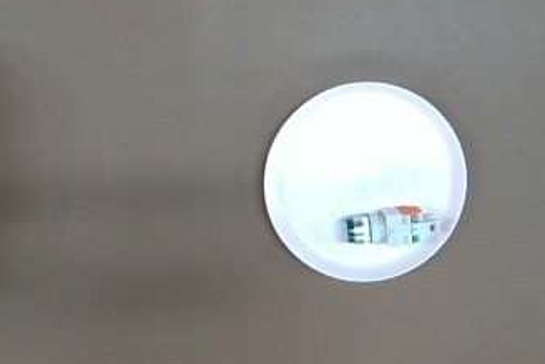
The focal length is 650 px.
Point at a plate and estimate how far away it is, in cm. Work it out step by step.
Location: (364, 147)
Opposite edges: (265, 182), (466, 182)
Apparent size = 466 - 265 = 201 px
Real size: about 18.5 cm
Distance = focal length * real size / apparent size = 650 * 18.5 / 201 = 59.8 cm
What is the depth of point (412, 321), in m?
0.626
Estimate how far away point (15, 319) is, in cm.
64.3
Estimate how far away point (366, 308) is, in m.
0.625
